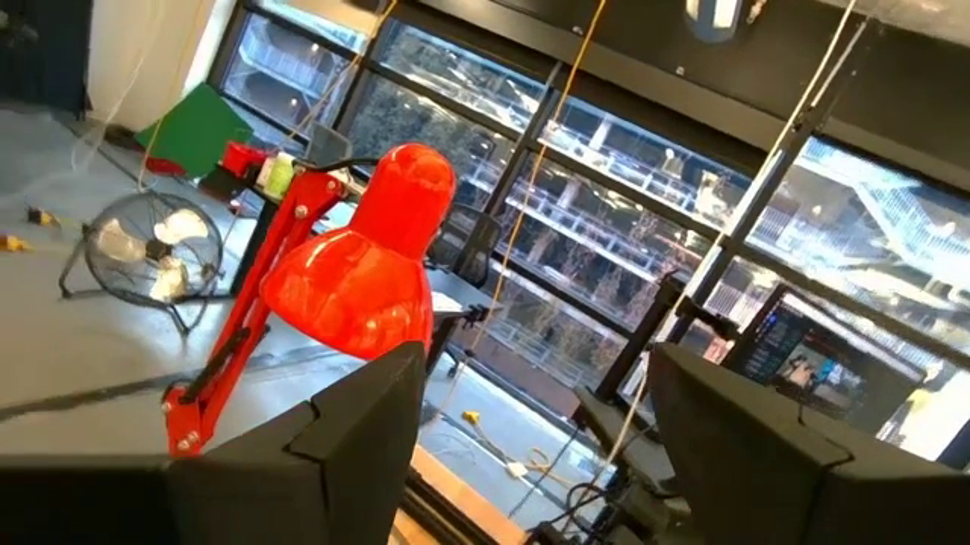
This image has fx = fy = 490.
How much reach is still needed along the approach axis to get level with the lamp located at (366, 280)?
Approx. 19.0 cm
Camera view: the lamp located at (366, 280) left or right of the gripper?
Left
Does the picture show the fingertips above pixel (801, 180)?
No
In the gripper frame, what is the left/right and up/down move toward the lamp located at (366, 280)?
Left: 8.8 cm, down: 5.1 cm
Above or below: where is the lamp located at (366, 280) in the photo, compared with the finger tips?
Above
